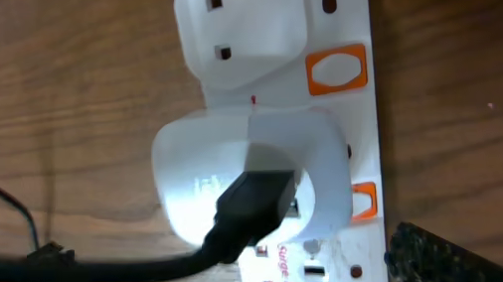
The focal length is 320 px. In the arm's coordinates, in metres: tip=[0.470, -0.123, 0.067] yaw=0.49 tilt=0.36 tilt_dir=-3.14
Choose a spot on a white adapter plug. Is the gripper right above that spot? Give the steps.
White adapter plug: at (197, 183)
Spot straight below the gripper: (262, 172)
Error right in the image ≈ -0.012 m
Error up in the image ≈ 0.016 m (as if seen from straight overhead; perspective puts the point's pixel below the landing spot)
Image right, in the arm's axes = (cos(yaw), sin(yaw)) = (cos(0.49), sin(0.49)) = (0.882, 0.471)
Image up, in the arm's axes = (-sin(yaw), cos(yaw)) = (-0.471, 0.882)
Move = error right × image right + error up × image up = -0.012 × (0.882, 0.471) + 0.016 × (-0.471, 0.882) = (-0.018, 0.008) m
New position = tip + move = (0.470, -0.123) + (-0.018, 0.008) = (0.452, -0.115) m
Distance to move = √((-0.018)² + 0.008²) = 0.01970 m
Lined up (within 0.02 m)? 0.01970 < 0.02, so yes
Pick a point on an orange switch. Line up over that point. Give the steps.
Orange switch: at (363, 201)
Spot straight below the gripper: (262, 172)
Error right in the image ≈ 0.046 m
Error up in the image ≈ 0.001 m
Image right, in the arm's axes = (cos(yaw), sin(yaw)) = (cos(0.49), sin(0.49)) = (0.882, 0.471)
Image up, in the arm's axes = (-sin(yaw), cos(yaw)) = (-0.471, 0.882)
Move = error right × image right + error up × image up = 0.046 × (0.882, 0.471) + 0.001 × (-0.471, 0.882) = (0.040, 0.023) m
New position = tip + move = (0.470, -0.123) + (0.040, 0.023) = (0.510, -0.100) m
Distance to move = √(0.040² + 0.023²) = 0.046 m
Already lined up (within 0.02 m)? 0.046 ≥ 0.02, so no
